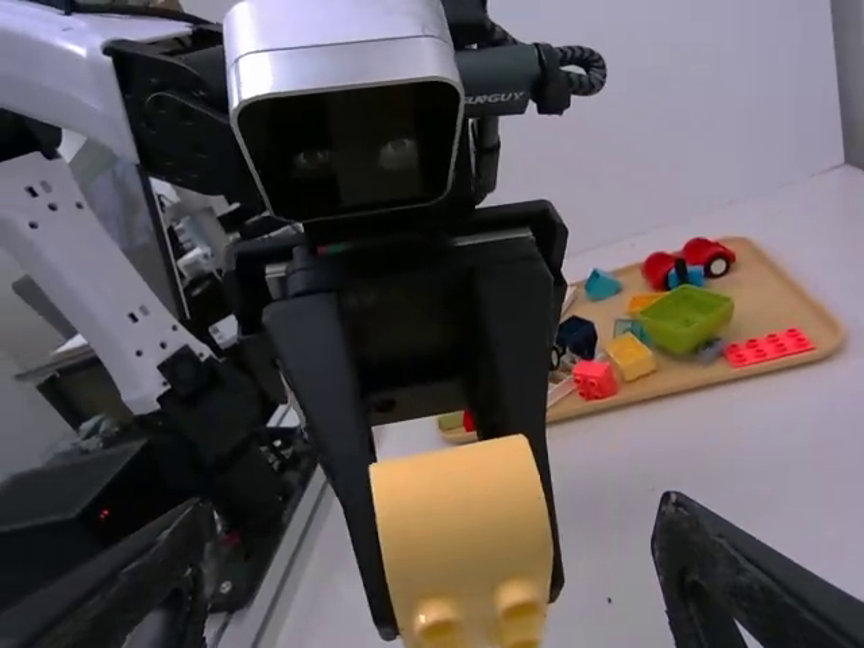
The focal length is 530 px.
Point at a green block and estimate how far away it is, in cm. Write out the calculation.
Pixel: (687, 320)
Endpoints: (650, 343), (721, 294)
Apparent size = √((721 - 650)² + (343 - 294)²) = 86 px
Actual size ≈ 7.8 cm
Depth = focal length × actual size / apparent size = 530 × 7.8 / 86 = 48.1 cm
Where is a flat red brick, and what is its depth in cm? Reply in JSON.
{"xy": [770, 346], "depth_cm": 45.8}
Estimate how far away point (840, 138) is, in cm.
70.5
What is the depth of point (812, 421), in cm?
39.0
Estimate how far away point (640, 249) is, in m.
0.752
